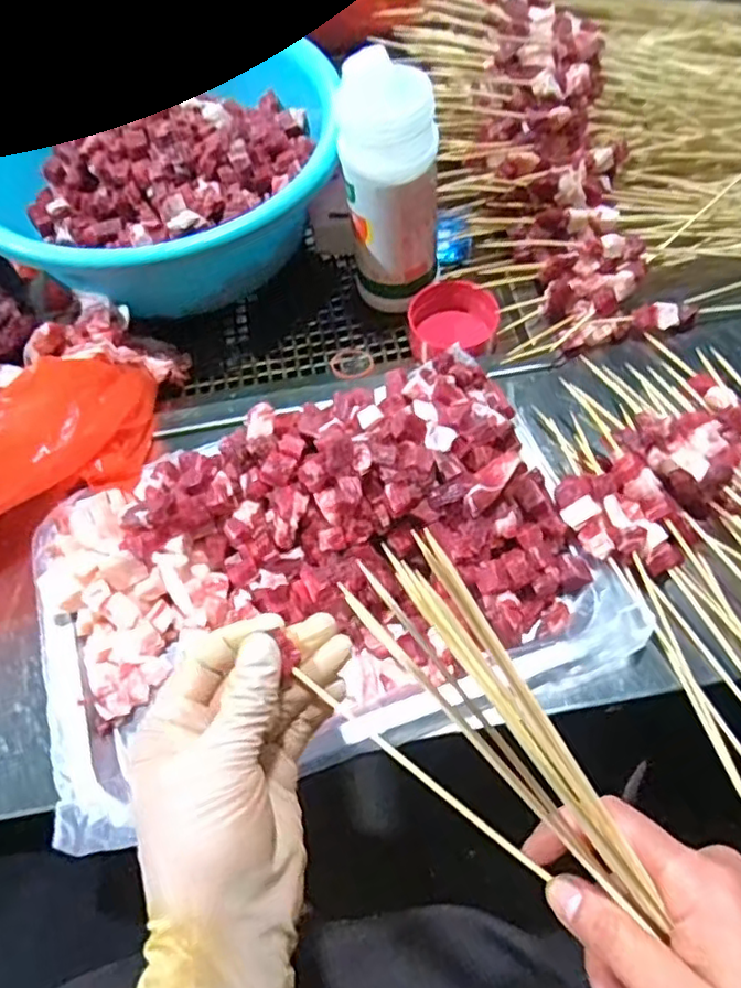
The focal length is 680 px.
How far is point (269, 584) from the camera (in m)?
0.350
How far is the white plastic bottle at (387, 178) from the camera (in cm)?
47.8
